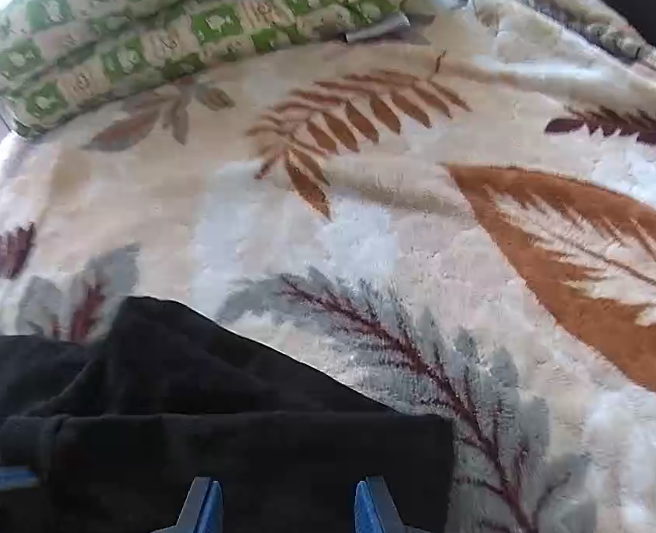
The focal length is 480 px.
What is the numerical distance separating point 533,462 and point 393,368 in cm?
6.3

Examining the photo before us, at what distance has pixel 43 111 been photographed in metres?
0.415

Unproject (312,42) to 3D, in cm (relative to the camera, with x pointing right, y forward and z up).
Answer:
(-1.0, 41.5, 21.4)

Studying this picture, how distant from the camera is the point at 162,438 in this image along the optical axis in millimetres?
134

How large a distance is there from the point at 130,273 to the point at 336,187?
0.121 meters

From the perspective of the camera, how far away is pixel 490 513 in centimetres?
13.2

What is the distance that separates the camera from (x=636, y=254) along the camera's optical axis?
19.1 cm

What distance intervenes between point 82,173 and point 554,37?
374mm

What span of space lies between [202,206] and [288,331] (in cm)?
11.2

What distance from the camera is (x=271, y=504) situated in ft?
0.400

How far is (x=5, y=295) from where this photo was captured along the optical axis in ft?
0.871

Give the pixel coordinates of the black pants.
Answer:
[209, 410]

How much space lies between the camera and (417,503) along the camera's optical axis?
11.9cm

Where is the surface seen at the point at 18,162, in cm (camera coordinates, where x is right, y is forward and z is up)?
(-31.1, 41.1, 12.5)

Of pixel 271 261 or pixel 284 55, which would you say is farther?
pixel 284 55

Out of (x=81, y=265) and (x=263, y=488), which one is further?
(x=81, y=265)

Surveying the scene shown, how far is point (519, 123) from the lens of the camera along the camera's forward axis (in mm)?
271

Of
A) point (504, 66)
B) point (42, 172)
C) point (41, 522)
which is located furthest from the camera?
point (42, 172)
